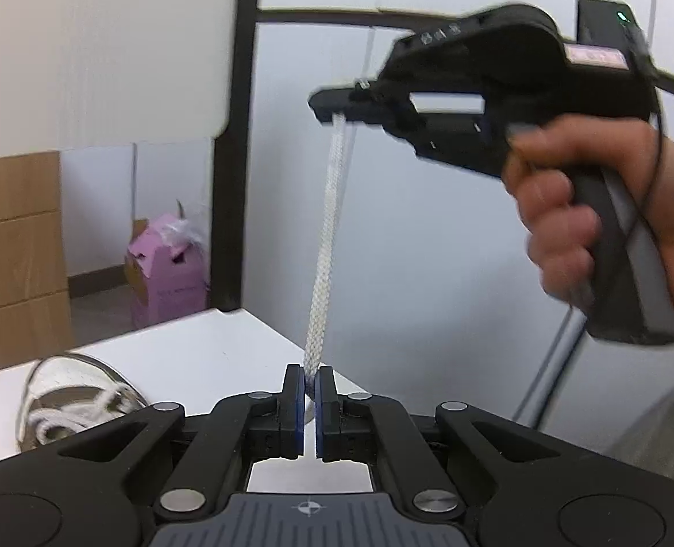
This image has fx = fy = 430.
In the real scene, point (242,213) and the table @ (199,348) are separated by 6 inches, point to point.
In the real scene, point (18,92) and point (458,459) are separated by 14 inches, point to point.
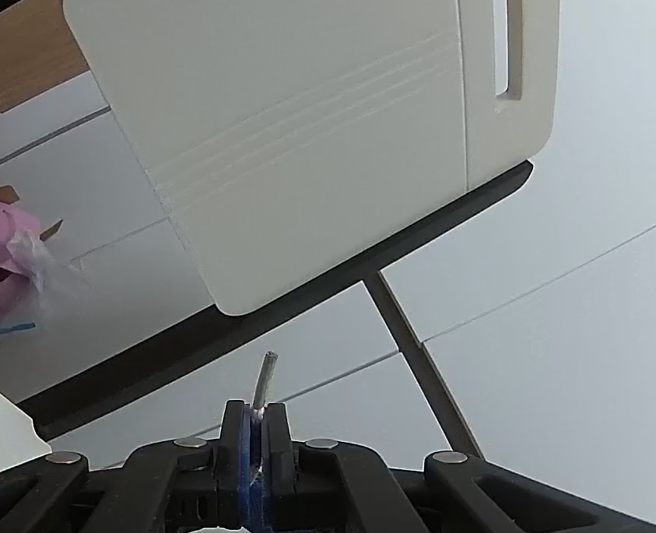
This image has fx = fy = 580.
In the real scene, point (364,255) and point (304,68) are separated by 7 inches, point to point.
In the real scene, point (54,141) and point (293,369) are separated by 28 inches, point to point.
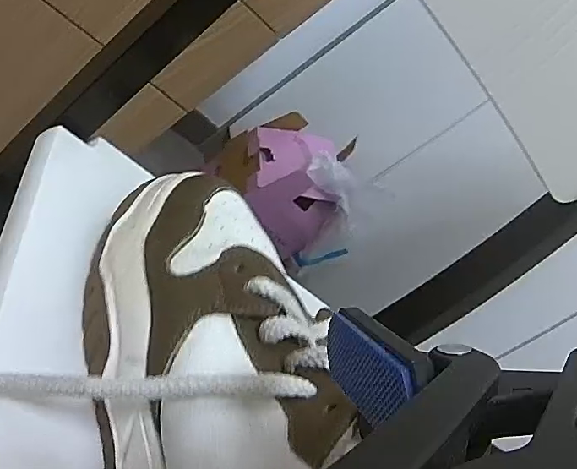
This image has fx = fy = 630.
In the real scene, point (325,16) and point (378,26) are separated by 4 inches, point to point.
In the real scene, point (348,206) and point (508,12) are separated by 23 inches, point to point.
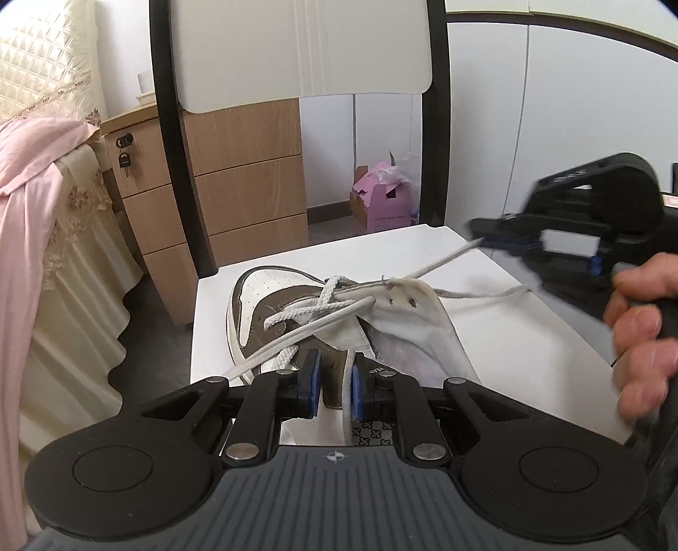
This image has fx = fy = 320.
In the real scene, the white chair @ (487,339) and point (85,293) are separated by 27 inches, point to point.
In the real scene, point (165,94) and point (209,369) are separated by 11 inches, point to point.
